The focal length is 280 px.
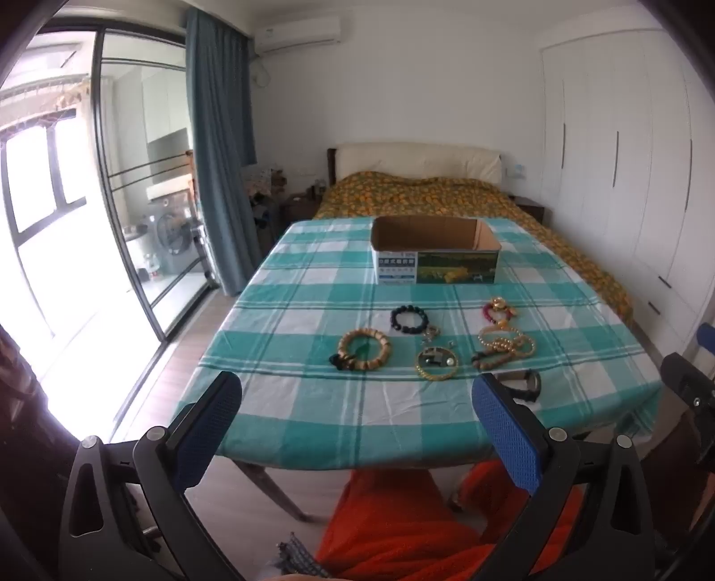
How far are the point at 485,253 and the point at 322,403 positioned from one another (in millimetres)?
438

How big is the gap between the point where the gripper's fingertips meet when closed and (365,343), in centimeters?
32.2

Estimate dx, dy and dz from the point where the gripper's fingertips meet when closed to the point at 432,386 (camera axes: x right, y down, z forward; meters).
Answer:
(0.110, 0.092, 0.233)

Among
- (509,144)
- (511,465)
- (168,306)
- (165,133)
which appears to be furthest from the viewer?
(509,144)

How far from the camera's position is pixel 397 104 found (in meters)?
2.17

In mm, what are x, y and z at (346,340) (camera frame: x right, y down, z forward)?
(-13, 73, 450)

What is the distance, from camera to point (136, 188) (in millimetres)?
2111

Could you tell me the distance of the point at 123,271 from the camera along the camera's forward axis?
1.33 m

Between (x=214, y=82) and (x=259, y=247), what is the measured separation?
1450 mm

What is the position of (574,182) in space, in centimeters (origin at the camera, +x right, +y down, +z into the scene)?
(210.9, -109.6, 186.2)

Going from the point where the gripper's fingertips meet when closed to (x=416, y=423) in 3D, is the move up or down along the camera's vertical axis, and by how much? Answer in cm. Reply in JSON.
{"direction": "down", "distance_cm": 12.6}

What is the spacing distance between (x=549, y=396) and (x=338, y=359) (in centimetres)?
33.0

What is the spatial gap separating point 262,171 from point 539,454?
2778mm

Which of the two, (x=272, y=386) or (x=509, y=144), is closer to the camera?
(x=272, y=386)

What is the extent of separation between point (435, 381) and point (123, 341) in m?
1.98

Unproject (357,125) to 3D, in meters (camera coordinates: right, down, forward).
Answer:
(0.027, -1.657, 2.328)

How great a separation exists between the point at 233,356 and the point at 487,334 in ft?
1.44

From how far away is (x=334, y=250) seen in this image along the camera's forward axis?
0.78 meters

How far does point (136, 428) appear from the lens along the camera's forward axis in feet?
3.33

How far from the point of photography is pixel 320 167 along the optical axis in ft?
8.50

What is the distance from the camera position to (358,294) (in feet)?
1.90

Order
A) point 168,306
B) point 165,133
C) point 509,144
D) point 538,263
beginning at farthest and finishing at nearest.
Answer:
point 509,144, point 165,133, point 168,306, point 538,263

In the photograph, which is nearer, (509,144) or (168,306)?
(168,306)

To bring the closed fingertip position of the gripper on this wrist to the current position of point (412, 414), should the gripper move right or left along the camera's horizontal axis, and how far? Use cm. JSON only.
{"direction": "right", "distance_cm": 7.4}

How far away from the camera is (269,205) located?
2423mm

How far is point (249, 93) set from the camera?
82.19 inches
